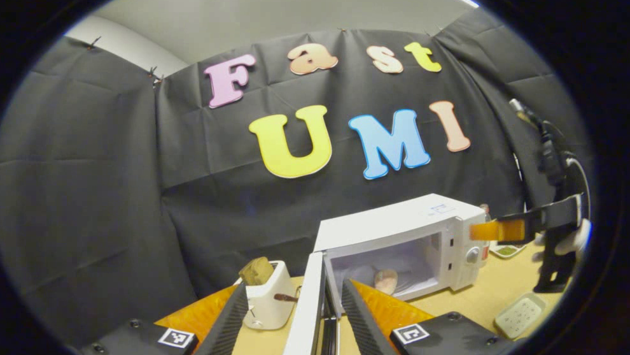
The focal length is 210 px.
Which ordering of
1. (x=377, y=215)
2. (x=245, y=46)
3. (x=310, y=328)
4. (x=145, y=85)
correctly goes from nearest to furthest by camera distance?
(x=310, y=328) → (x=377, y=215) → (x=145, y=85) → (x=245, y=46)

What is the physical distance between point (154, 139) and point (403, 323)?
1095 mm

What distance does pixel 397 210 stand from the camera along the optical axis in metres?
0.58

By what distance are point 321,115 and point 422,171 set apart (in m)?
0.55

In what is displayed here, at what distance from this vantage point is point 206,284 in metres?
0.72

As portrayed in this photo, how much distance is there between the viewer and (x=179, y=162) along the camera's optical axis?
774 mm

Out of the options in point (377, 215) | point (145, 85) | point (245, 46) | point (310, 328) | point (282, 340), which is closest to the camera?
point (310, 328)

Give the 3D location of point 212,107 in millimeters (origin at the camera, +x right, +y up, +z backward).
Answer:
(-496, 412, -873)

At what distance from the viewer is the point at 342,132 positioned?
2.882 feet

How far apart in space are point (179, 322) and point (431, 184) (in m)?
1.01

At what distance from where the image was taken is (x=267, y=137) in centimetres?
85.0

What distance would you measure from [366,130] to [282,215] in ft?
1.83

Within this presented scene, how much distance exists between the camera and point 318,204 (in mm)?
812

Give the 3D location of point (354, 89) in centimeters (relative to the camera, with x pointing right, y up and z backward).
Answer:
(20.5, 49.7, -91.9)

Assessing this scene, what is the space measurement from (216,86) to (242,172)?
0.59 metres

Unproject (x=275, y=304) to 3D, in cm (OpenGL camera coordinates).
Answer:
(-9.3, -37.4, -42.7)

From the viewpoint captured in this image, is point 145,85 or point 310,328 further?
point 145,85

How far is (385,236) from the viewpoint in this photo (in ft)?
1.34

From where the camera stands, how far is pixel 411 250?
0.57 metres

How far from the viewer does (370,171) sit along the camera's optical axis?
853 mm

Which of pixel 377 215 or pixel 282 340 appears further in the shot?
pixel 377 215

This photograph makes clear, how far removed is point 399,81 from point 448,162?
54.3cm

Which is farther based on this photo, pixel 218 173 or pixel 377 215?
pixel 218 173
